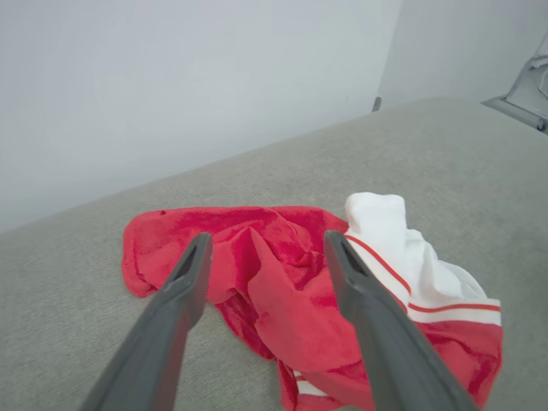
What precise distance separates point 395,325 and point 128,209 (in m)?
0.34

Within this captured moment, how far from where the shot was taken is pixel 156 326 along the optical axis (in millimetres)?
65

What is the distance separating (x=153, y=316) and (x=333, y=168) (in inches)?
12.63

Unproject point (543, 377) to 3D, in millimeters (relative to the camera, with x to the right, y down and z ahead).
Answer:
(213, 136, 212)

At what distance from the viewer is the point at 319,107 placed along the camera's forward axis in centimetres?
63.3

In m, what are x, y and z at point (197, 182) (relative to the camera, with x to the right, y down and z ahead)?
(-0.099, -0.029, 0.358)

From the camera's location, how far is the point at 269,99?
0.55m

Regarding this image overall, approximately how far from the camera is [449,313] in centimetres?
19.9

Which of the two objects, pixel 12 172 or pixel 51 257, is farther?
pixel 12 172

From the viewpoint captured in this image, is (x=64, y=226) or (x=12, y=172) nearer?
(x=64, y=226)

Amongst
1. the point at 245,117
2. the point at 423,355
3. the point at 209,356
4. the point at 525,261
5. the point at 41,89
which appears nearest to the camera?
the point at 423,355

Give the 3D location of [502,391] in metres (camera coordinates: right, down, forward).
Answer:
(0.173, 0.142, 0.207)

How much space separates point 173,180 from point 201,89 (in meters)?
0.19

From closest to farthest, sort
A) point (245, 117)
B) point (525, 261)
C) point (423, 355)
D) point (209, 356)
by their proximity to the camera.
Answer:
point (423, 355)
point (209, 356)
point (525, 261)
point (245, 117)

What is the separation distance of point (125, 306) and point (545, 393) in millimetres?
348

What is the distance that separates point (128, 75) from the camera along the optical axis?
1.291 ft

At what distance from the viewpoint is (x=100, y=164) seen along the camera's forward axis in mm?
459

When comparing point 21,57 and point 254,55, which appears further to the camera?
point 254,55

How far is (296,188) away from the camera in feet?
1.11

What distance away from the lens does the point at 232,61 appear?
461 millimetres

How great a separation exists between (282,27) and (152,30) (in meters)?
0.22

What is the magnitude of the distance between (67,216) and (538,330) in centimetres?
49.9

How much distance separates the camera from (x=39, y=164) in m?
0.41
